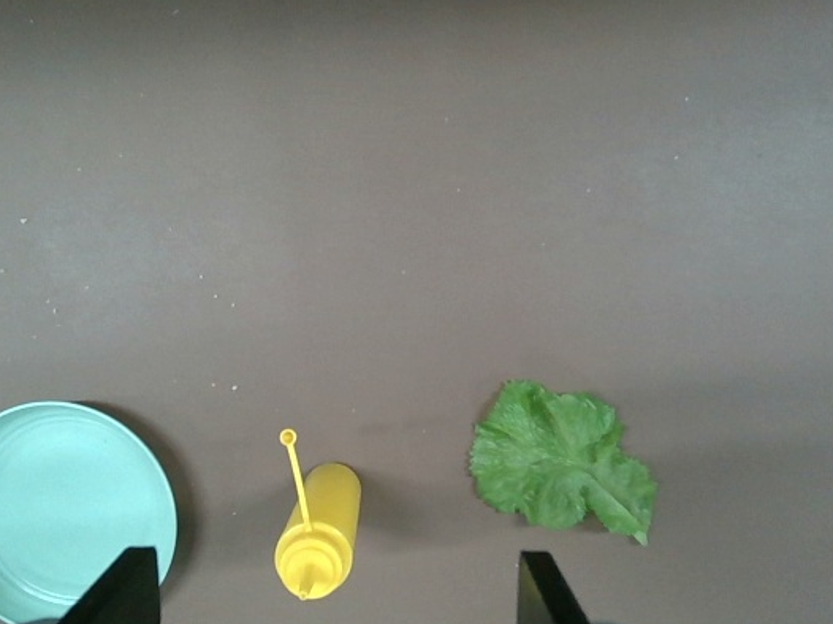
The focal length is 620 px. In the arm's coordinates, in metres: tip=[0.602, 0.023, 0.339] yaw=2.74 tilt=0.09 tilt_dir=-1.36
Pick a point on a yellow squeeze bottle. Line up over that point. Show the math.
Yellow squeeze bottle: pixel (315, 544)
Spot straight below the gripper: (390, 395)
Offset right in the picture ≈ -0.039 m
Offset up in the picture ≈ -0.069 m
Picture right, in the arm's axes = (cos(yaw), sin(yaw)) = (cos(2.74), sin(2.74)) = (-0.920, 0.391)
Picture up, in the arm's axes = (-sin(yaw), cos(yaw)) = (-0.391, -0.920)
Move = offset right × picture right + offset up × picture up = -0.039 × (-0.920, 0.391) + (-0.069) × (-0.391, -0.920) = (0.063, 0.048) m
Target = tip + move = (0.602, 0.023) + (0.063, 0.048) = (0.665, 0.071) m
Distance to move = √(0.063² + 0.048²) = 0.079 m
Lined up already (within 0.02 m)? 0.079 ≥ 0.02, so no
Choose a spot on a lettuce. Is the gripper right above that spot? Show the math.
Lettuce: pixel (548, 461)
Spot straight below the gripper: (390, 395)
Offset right in the picture ≈ 0.127 m
Offset up in the picture ≈ -0.054 m
Picture right, in the arm's axes = (cos(yaw), sin(yaw)) = (cos(2.74), sin(2.74)) = (-0.920, 0.391)
Picture up, in the arm's axes = (-sin(yaw), cos(yaw)) = (-0.391, -0.920)
Move = offset right × picture right + offset up × picture up = 0.127 × (-0.920, 0.391) + (-0.054) × (-0.391, -0.920) = (-0.096, 0.099) m
Target = tip + move = (0.602, 0.023) + (-0.096, 0.099) = (0.506, 0.122) m
Distance to move = √((-0.096)² + 0.099²) = 0.138 m
Lined up (within 0.02 m)? 0.138 ≥ 0.02, so no
